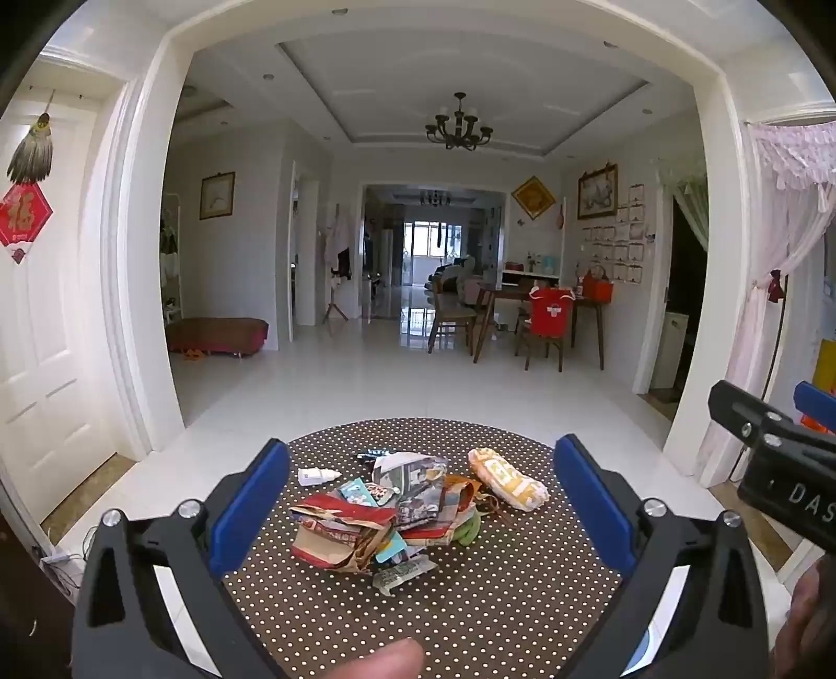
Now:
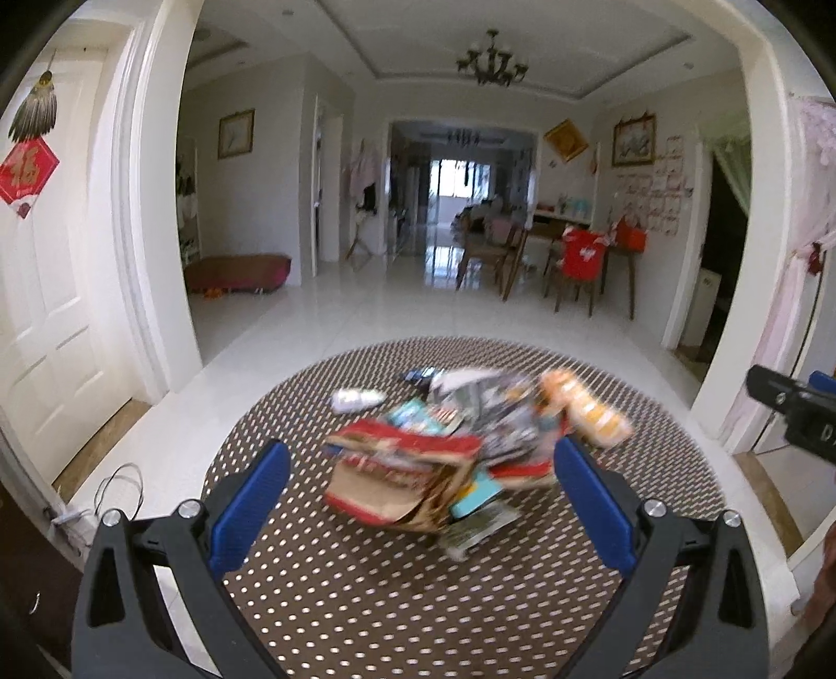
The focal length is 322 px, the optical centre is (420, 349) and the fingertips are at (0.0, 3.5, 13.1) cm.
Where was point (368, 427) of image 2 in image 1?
[322, 499]
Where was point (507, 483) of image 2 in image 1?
[419, 541]
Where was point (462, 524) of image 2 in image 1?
[391, 569]
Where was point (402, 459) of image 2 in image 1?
[340, 524]
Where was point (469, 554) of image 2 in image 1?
[396, 591]
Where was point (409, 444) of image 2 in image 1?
[347, 513]
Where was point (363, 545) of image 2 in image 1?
[320, 583]
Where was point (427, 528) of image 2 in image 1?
[359, 571]
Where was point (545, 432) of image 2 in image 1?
[447, 506]
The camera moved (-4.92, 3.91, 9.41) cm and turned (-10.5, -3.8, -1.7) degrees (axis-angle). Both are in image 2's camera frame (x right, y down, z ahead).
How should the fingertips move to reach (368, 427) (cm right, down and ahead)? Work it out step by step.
Same point in image 1: (322, 499)
Lens distortion: too large to triangulate
Depth by eye ~ 25.6 cm
Right of the camera = (x - centre x) * depth / focal length = (368 - 420) * 25.6 / 322 = -4.1 cm
Down from the camera = (y - centre y) * depth / focal length = (427 - 349) * 25.6 / 322 = 6.2 cm
Offset = (right, down, depth) - fingertips = (-4.1, 6.2, 25.6) - (0.0, 3.5, 13.1) = (-4.1, 2.7, 12.5) cm
If I closed now, would that point be between the fingertips? no
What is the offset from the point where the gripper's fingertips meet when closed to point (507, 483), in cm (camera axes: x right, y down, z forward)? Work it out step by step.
Same point in image 1: (419, 541)
Lens distortion: too large to triangulate
Depth by eye ~ 20.8 cm
Right of the camera ~ 6.2 cm
Down from the camera ~ 9.5 cm
Offset = (right, down, depth) - fingertips = (6.2, 9.5, 20.8) - (0.0, 3.5, 13.1) = (6.2, 6.0, 7.7) cm
If I closed now, would that point be between the fingertips? no
